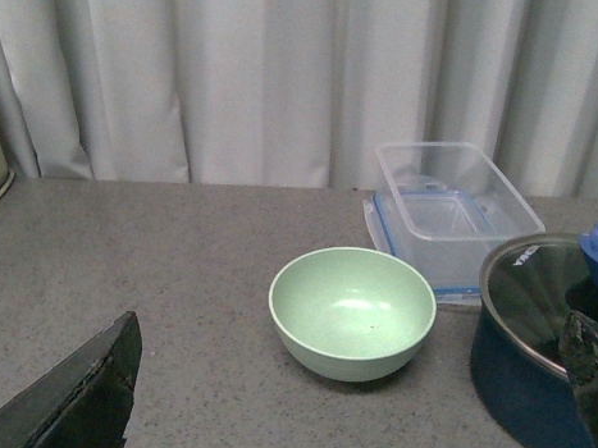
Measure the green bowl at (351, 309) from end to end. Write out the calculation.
Real span: about 13.1 cm
Edges: (272, 314), (434, 314)
Apparent span = 434 - 272 = 162 px
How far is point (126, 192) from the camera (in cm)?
69.3
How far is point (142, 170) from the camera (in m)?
0.706
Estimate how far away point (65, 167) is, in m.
0.707
